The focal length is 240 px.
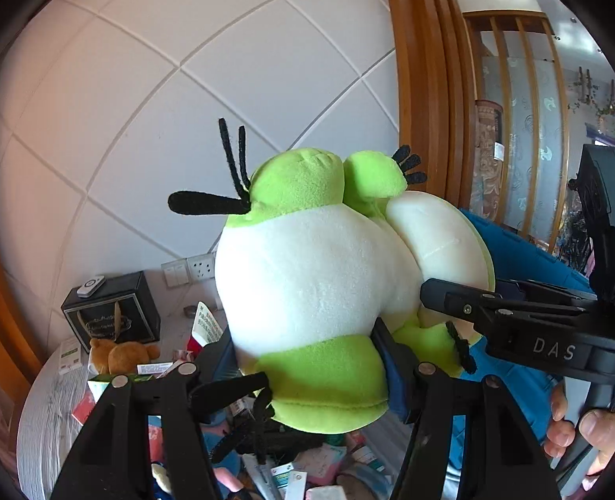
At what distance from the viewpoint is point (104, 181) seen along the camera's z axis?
1.467 ft

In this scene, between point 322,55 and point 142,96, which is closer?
point 142,96

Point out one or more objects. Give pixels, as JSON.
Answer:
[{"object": "table", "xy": [41, 418]}]

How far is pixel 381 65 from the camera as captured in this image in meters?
0.68

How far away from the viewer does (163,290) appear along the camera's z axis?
24.91 inches

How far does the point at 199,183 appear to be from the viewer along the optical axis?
59.9 cm

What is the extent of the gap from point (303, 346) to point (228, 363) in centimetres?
3.5

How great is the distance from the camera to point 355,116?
71.8 centimetres

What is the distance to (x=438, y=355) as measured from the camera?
11.8 centimetres

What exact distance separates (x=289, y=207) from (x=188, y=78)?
0.63 m

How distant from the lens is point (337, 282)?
0.349 feet

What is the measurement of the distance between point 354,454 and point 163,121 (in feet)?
2.68

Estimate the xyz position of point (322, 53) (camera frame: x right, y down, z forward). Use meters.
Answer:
(0.050, -0.624, 0.585)

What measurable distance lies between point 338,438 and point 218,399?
0.34m

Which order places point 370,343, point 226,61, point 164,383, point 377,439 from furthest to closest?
point 226,61
point 377,439
point 370,343
point 164,383

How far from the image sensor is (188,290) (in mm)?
676

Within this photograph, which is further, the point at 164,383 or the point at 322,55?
the point at 322,55

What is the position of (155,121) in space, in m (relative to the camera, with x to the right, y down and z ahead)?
(-0.387, -0.336, 0.469)
